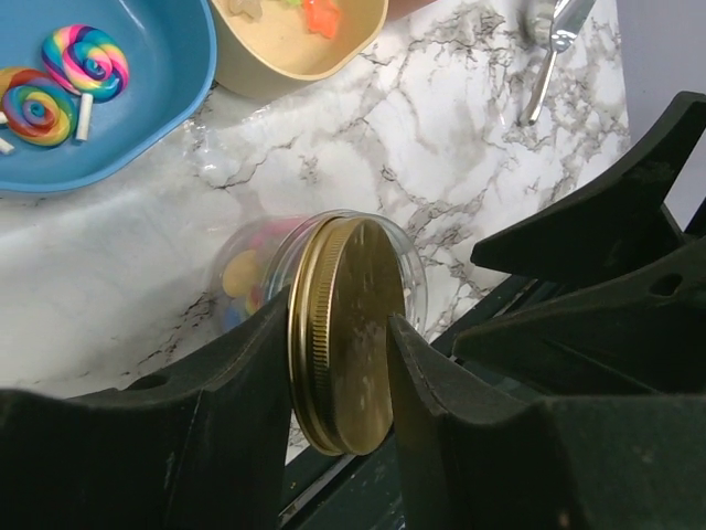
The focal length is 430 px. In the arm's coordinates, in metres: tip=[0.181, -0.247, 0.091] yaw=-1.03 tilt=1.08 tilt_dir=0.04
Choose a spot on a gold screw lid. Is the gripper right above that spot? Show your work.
Gold screw lid: pixel (346, 287)
Spot straight below the gripper: (337, 324)
Gap right in the image ≈ -0.002 m
Gap up in the image ≈ 0.013 m
Image right, in the arm's axes = (cos(yaw), sin(yaw)) = (cos(-1.03), sin(-1.03)) = (0.515, -0.857)
Image up, in the arm's axes = (-sin(yaw), cos(yaw)) = (0.857, 0.515)
Move = gap right × image right + gap up × image up = -0.002 × (0.515, -0.857) + 0.013 × (0.857, 0.515) = (0.010, 0.008) m
Goal = tip + move = (0.181, -0.247) + (0.010, 0.008) = (0.191, -0.239) m
Distance to move = √(0.010² + 0.008²) = 0.013 m
Lined up (within 0.02 m)? 0.013 < 0.02, so yes
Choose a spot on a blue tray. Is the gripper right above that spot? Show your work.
Blue tray: pixel (166, 38)
Spot straight below the gripper: (337, 324)
Gap right in the image ≈ -0.038 m
Gap up in the image ≈ 0.111 m
Image right, in the arm's axes = (cos(yaw), sin(yaw)) = (cos(-1.03), sin(-1.03)) = (0.515, -0.857)
Image up, in the arm's axes = (-sin(yaw), cos(yaw)) = (0.857, 0.515)
Move = gap right × image right + gap up × image up = -0.038 × (0.515, -0.857) + 0.111 × (0.857, 0.515) = (0.076, 0.090) m
Goal = tip + move = (0.181, -0.247) + (0.076, 0.090) = (0.257, -0.157) m
Distance to move = √(0.076² + 0.090²) = 0.118 m
Lined up (within 0.02 m)? 0.118 ≥ 0.02, so no
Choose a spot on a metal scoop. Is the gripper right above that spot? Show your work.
Metal scoop: pixel (555, 22)
Spot straight below the gripper: (337, 324)
Gap right in the image ≈ 0.271 m
Gap up in the image ≈ 0.230 m
Image right, in the arm's axes = (cos(yaw), sin(yaw)) = (cos(-1.03), sin(-1.03)) = (0.515, -0.857)
Image up, in the arm's axes = (-sin(yaw), cos(yaw)) = (0.857, 0.515)
Move = gap right × image right + gap up × image up = 0.271 × (0.515, -0.857) + 0.230 × (0.857, 0.515) = (0.337, -0.114) m
Goal = tip + move = (0.181, -0.247) + (0.337, -0.114) = (0.518, -0.361) m
Distance to move = √(0.337² + (-0.114)²) = 0.356 m
Lined up (within 0.02 m)? 0.356 ≥ 0.02, so no
